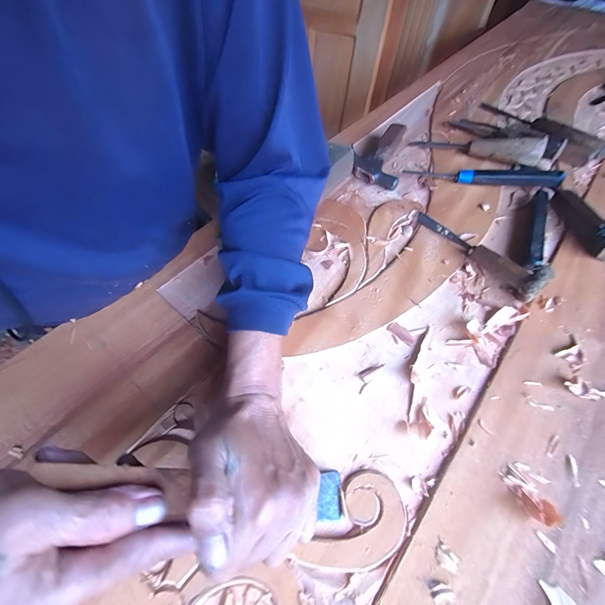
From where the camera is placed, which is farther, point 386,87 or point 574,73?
point 386,87

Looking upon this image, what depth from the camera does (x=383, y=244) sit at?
41.8cm

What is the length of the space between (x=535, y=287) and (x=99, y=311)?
1.647 ft

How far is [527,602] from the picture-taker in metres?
0.216

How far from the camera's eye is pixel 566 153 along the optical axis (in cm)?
51.8

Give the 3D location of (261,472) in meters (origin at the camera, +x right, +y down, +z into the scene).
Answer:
(-0.027, 0.112, 0.201)

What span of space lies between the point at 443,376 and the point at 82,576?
12.27 inches

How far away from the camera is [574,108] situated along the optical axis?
0.628 m

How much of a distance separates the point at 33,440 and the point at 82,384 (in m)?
0.057

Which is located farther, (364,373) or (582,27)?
(582,27)

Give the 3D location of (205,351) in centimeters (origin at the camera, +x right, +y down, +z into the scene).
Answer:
(-10.7, 5.3, 33.3)

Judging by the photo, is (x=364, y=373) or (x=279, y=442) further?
(x=364, y=373)

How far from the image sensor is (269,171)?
28.3cm

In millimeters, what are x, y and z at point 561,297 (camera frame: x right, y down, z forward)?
(307, -6, 361)

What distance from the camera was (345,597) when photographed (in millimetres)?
222

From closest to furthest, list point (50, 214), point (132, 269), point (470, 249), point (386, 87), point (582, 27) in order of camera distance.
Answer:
point (50, 214), point (132, 269), point (470, 249), point (582, 27), point (386, 87)

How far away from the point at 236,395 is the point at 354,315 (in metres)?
0.166

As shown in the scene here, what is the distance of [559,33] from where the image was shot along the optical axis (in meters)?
0.857

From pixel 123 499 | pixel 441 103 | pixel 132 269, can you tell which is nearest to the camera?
pixel 123 499

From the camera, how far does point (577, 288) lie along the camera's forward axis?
37.0cm

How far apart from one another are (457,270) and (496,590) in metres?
0.307

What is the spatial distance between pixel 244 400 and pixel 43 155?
0.205 metres

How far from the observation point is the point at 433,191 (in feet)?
1.568
